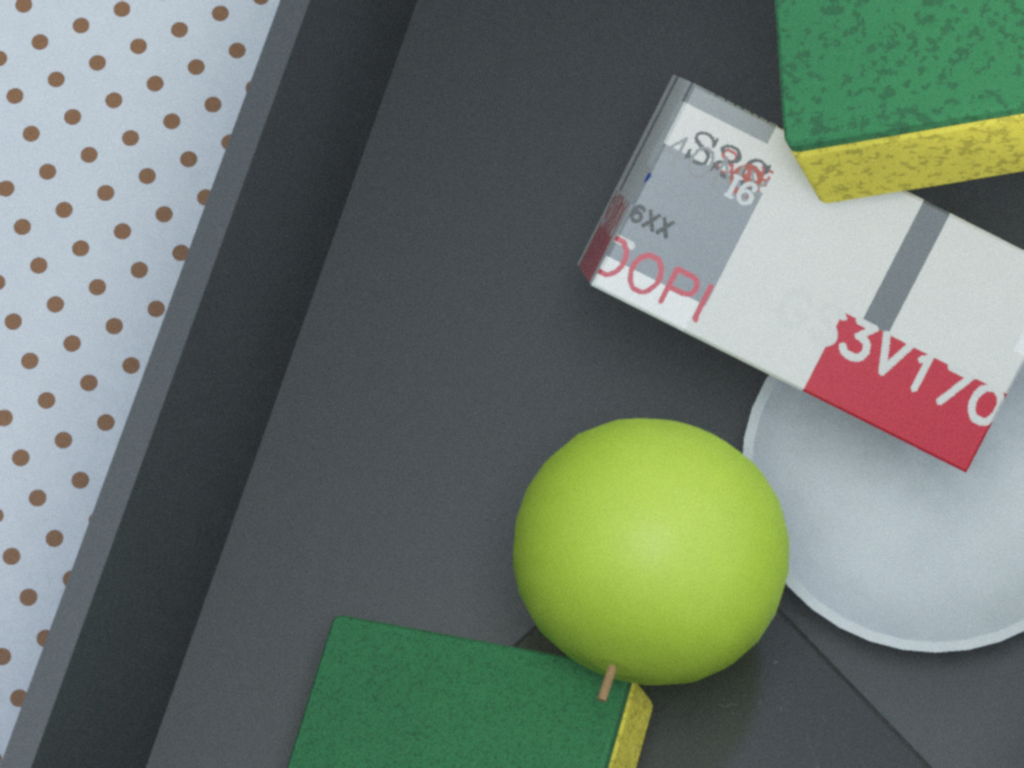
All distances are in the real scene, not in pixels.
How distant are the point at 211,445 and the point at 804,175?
18.5 cm

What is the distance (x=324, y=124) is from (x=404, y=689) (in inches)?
6.54

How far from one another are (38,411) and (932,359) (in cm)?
28.3

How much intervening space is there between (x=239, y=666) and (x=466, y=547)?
0.254 feet

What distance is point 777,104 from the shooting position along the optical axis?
48.15 inches

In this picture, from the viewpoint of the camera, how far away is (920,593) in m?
1.167

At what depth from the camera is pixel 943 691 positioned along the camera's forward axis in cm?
116.3

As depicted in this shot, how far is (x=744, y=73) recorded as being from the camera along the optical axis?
1226mm

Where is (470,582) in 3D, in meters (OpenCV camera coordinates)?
(-0.013, 0.060, 1.174)

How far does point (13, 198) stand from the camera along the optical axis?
1218mm

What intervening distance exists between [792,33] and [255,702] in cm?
26.4

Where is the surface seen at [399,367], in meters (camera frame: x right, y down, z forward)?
(-0.035, -0.005, 1.196)

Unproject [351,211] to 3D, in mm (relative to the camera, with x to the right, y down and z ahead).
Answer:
(-50, -54, 1213)

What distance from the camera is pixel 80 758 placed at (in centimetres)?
105.0

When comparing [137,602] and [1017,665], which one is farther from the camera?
[1017,665]

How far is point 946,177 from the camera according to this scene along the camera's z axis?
107.3cm

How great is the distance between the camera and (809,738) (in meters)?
1.150

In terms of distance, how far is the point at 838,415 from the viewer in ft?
3.885

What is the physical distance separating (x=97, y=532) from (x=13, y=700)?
176mm
